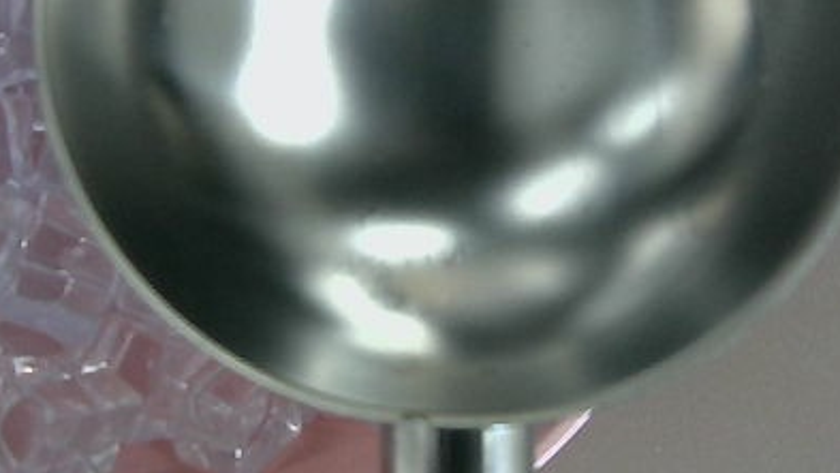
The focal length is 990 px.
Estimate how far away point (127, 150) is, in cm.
12.0
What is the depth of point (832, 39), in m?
0.139
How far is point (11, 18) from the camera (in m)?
0.202
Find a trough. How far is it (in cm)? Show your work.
Position in the image: (464, 11)
Edges: (86, 201), (838, 201)
Size in the image = 838 - 86 = 752 px
Actual size ~ 10.2 cm
Depth = focal length * actual size / size in the image = 990 * 10.2 / 752 = 13.4 cm
